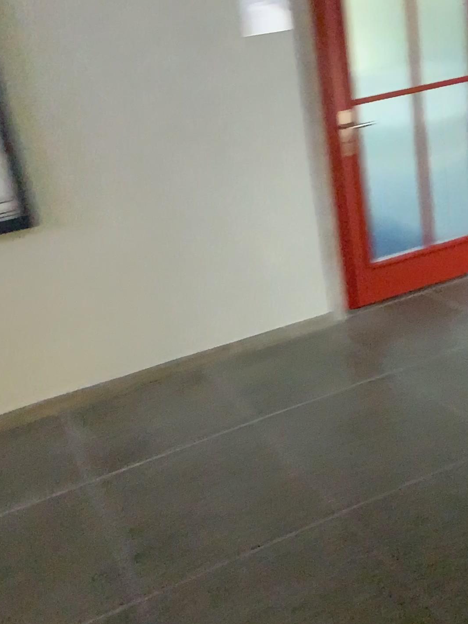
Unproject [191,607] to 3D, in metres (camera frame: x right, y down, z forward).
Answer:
(-0.12, 0.82, 2.01)

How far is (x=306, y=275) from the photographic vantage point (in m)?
3.60

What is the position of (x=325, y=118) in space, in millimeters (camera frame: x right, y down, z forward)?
(450, -951, 3350)

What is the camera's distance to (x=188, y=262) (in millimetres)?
3331

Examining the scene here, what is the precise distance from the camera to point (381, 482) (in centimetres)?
238

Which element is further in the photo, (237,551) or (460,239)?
(460,239)

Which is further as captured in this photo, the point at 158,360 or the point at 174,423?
the point at 158,360

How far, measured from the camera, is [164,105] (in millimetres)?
3074

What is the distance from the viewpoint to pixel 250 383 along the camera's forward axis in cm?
321

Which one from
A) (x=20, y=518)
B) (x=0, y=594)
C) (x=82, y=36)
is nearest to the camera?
(x=0, y=594)

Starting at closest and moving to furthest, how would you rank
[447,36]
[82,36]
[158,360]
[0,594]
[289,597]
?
[289,597]
[0,594]
[82,36]
[158,360]
[447,36]

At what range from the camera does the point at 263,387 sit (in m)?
3.16

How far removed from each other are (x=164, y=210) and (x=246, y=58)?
31.4 inches

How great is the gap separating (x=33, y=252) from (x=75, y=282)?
9.0 inches

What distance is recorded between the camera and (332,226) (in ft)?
11.8

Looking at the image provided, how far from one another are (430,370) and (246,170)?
126 centimetres

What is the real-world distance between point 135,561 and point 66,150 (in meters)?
1.69

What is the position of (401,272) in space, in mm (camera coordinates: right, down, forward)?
(946, -224, 3900)

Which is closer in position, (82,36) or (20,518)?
(20,518)

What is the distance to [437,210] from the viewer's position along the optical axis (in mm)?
4155

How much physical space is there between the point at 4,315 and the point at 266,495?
1424 millimetres

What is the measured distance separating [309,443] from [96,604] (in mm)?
965

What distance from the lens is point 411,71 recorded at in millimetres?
3560
